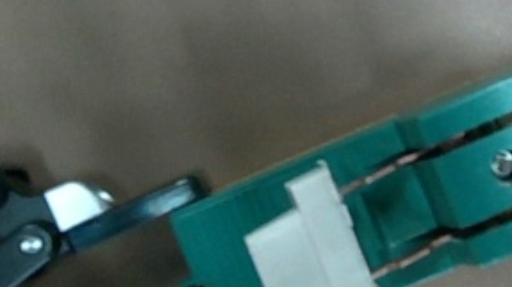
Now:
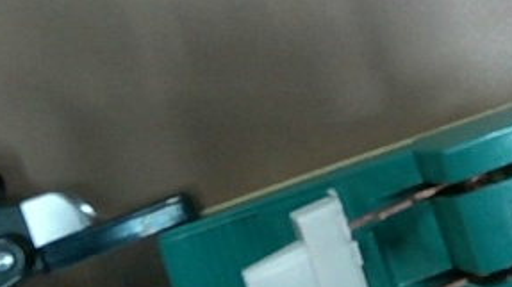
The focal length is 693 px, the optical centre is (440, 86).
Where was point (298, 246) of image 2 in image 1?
[293, 213]
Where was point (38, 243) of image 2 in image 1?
[63, 227]
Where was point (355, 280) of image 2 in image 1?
[347, 240]
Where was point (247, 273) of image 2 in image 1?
[248, 239]
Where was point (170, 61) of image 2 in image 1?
[171, 57]
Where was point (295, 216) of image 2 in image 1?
[289, 186]
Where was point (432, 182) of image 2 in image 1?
[413, 148]
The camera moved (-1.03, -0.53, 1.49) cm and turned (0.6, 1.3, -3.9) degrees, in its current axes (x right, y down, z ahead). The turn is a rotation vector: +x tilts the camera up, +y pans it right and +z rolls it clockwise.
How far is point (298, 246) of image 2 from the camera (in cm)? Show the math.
In image 1: (293, 213)
Lens distortion: small
Without the rotation = (293, 213) rotated by (-0.6, -1.3, 3.9) degrees = (268, 210)
Disparity in y = 210 - 246 = -36 px
Pixels from centre = 210 - 86 = 124 px
Depth = (focal length · move down - pixels from centre · move ahead) / disparity = (693 · (-0.53) - 124 · 1.49) / (-36) = (-367.29 - 184.76) / (-36) = -552.05 / (-36) = 15.3 cm
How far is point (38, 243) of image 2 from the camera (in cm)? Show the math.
In image 1: (63, 227)
Lens distortion: small
Without the rotation = (63, 227) rotated by (-0.6, -1.3, 3.9) degrees = (32, 210)
Disparity in y = 210 - 243 = -33 px
Pixels from centre = 210 - 86 = 124 px
Depth = (focal length · move down - pixels from centre · move ahead) / disparity = (693 · (-0.53) - 124 · 1.49) / (-33) = (-367.29 - 184.76) / (-33) = -552.05 / (-33) = 16.7 cm
